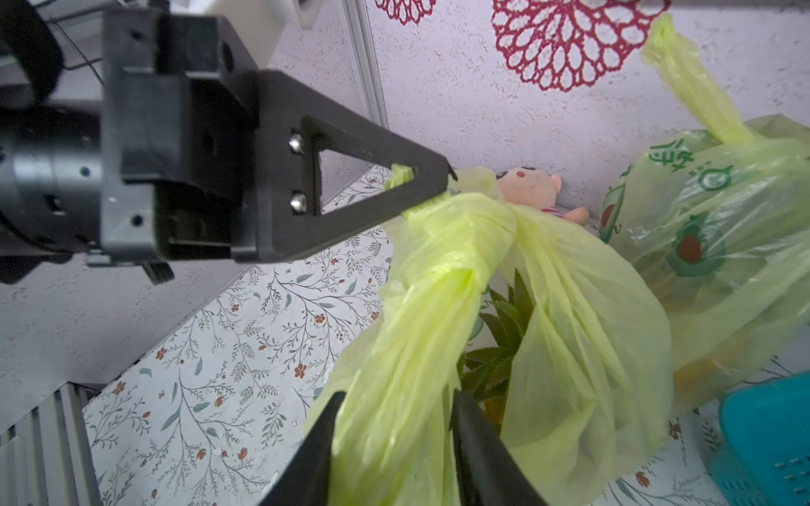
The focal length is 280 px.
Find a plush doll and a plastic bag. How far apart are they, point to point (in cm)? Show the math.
Plush doll: at (527, 187), depth: about 42.0 cm
Plastic bag: at (707, 208), depth: about 21.4 cm
Difference in the image plane: about 7.2 cm
Depth difference = 42.0 - 21.4 = 20.6 cm
Distance = sqrt(difference in the image plane^2 + depth difference^2) = sqrt(7.2^2 + 20.6^2) = 21.8 cm
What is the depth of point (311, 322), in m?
0.453
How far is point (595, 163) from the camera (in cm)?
45.6
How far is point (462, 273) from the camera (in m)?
0.095
